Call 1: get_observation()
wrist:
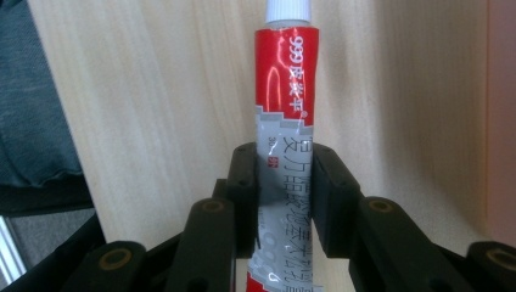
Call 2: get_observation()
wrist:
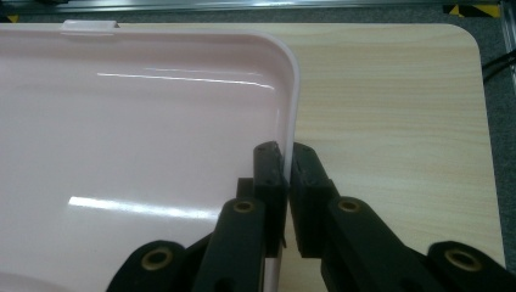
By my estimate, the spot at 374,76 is 21.8 centimetres from the camera.
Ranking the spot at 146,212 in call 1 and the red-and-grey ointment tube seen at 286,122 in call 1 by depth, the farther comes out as the spot at 146,212 in call 1.
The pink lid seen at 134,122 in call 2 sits 19.1 centimetres from the camera.
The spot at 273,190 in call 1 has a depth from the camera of 8.3 centimetres.
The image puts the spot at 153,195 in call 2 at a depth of 17.7 centimetres.
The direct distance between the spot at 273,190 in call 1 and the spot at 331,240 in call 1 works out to 2.2 centimetres.
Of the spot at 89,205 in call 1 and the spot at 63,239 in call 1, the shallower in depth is the spot at 89,205 in call 1.
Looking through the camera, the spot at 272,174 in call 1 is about 8.2 centimetres away.
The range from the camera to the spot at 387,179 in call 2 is 19.6 centimetres.
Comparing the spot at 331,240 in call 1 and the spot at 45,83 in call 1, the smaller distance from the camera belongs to the spot at 331,240 in call 1.
